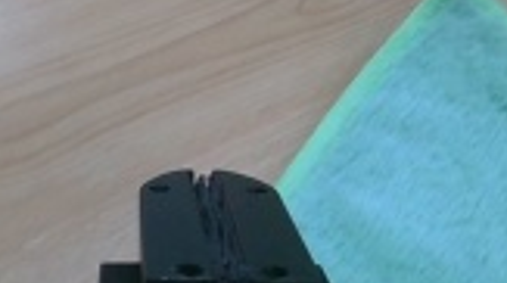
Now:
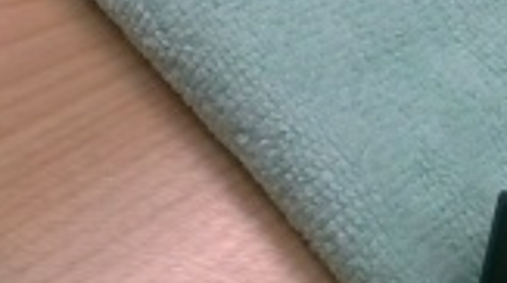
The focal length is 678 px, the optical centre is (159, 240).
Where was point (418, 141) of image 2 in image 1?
out of view
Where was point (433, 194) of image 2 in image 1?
out of view
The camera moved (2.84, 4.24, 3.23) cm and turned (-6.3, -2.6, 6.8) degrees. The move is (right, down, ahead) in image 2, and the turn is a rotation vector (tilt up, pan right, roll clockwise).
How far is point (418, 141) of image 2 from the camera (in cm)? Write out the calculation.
In image 1: out of view, so can't triangulate
Depth by eye ≈ 10.2 cm
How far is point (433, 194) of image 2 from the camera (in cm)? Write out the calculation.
In image 1: out of view, so can't triangulate
Depth by eye ≈ 9.8 cm
